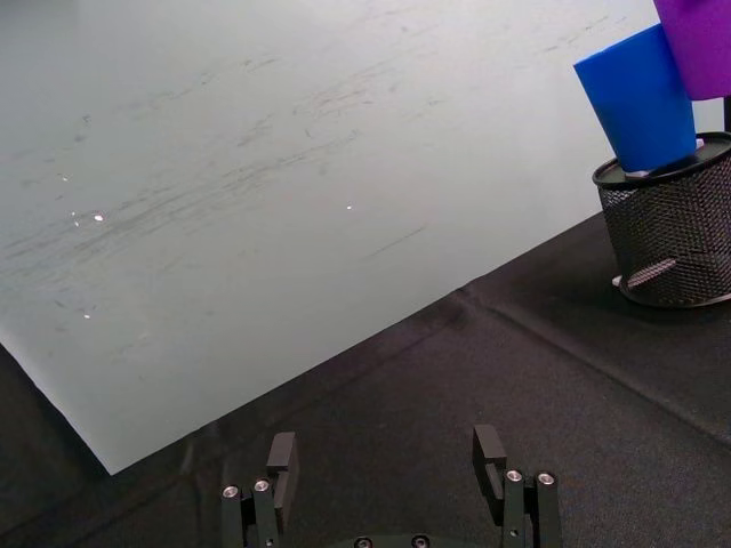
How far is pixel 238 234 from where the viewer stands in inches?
26.31

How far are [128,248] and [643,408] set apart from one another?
62.3cm

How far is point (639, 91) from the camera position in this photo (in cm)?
26.2

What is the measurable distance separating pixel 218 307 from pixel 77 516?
0.350 metres

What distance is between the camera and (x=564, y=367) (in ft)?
1.048

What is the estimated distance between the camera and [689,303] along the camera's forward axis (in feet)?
1.007

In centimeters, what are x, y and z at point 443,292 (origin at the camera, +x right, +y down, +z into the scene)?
(13.9, 4.8, 82.3)

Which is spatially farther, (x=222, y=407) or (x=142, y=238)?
(x=222, y=407)

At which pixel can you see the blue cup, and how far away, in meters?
(639,102), 0.265 meters

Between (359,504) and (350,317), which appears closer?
(359,504)

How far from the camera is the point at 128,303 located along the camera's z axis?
2.115ft

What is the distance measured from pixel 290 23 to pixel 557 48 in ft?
1.491

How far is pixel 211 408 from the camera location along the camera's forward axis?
0.737 metres

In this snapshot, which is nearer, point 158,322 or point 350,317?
point 158,322

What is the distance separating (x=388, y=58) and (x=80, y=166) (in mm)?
450

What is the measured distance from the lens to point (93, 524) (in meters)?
0.359

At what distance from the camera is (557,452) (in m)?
0.264

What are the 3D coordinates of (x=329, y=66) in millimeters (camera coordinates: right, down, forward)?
(-54, -287, 643)
